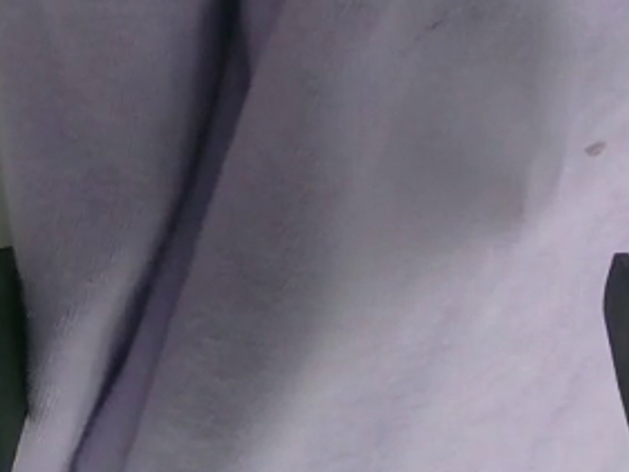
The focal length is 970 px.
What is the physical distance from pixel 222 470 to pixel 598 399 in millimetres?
110

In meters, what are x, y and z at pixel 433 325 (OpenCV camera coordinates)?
(0.019, 0.014, 0.158)

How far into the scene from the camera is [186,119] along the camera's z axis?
123 millimetres

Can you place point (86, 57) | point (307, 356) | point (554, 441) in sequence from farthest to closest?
1. point (554, 441)
2. point (307, 356)
3. point (86, 57)

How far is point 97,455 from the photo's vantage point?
5.85 inches

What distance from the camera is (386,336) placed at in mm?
151

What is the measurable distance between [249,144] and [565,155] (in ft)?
0.189

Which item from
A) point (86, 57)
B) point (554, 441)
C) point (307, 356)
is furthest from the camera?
point (554, 441)

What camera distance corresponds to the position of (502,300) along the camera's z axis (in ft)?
0.549

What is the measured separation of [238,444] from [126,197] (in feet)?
0.135

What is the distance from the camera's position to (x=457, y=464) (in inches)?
7.71

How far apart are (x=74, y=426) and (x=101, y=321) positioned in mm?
21

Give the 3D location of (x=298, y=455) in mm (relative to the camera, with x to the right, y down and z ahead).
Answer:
(-2, 34, 154)

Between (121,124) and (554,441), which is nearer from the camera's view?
(121,124)

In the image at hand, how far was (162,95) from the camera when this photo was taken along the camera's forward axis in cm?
11.9

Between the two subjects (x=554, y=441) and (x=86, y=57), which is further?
(x=554, y=441)

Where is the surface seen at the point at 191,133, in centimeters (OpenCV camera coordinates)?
(-1.6, -1.3, 12.4)

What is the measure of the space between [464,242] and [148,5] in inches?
2.45

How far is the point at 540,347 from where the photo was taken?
0.189 m

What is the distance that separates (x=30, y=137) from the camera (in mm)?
119

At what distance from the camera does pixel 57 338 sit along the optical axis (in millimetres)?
134

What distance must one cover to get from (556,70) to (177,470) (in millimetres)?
79
